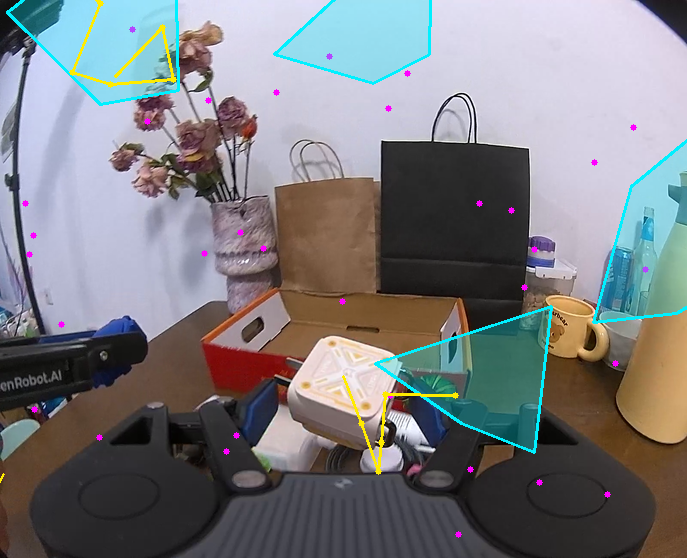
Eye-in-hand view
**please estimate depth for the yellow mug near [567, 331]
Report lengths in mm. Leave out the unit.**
416

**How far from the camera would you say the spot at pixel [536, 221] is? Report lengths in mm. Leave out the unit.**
547

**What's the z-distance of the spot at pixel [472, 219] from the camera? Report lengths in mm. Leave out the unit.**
478

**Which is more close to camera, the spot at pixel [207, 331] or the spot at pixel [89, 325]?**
spot at pixel [207, 331]

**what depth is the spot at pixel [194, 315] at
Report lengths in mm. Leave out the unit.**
671

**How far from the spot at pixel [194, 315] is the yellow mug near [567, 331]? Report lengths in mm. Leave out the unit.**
740

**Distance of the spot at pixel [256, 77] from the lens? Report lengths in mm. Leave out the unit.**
556

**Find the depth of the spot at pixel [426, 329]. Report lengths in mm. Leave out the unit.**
537

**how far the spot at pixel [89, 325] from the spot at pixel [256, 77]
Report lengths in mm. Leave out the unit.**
1141

